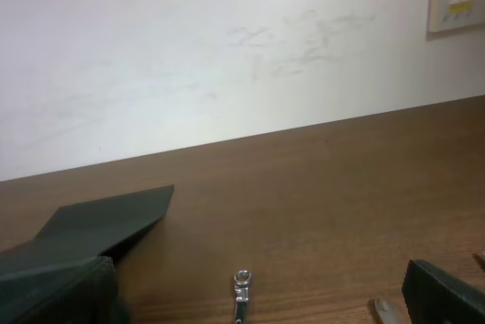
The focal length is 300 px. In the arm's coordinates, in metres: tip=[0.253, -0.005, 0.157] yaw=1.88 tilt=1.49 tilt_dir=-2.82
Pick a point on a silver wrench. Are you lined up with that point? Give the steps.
Silver wrench: at (240, 293)
Where the gripper would land if lowered straight down: below the image
Error right in the image ≈ -0.050 m
Error up in the image ≈ 0.128 m
Image right, in the arm's axes = (cos(yaw), sin(yaw)) = (cos(1.88), sin(1.88)) = (-0.304, 0.953)
Image up, in the arm's axes = (-sin(yaw), cos(yaw)) = (-0.953, -0.304)
Move = error right · image right + error up · image up = -0.050 · (-0.304, 0.953) + 0.128 · (-0.953, -0.304) = (-0.107, -0.087) m
Target = tip + move = (0.253, -0.005) + (-0.107, -0.087) = (0.146, -0.092) m
Distance to move = √((-0.107)² + (-0.087)²) = 0.138 m
Lined up (within 0.02 m)? 0.138 ≥ 0.02, so no
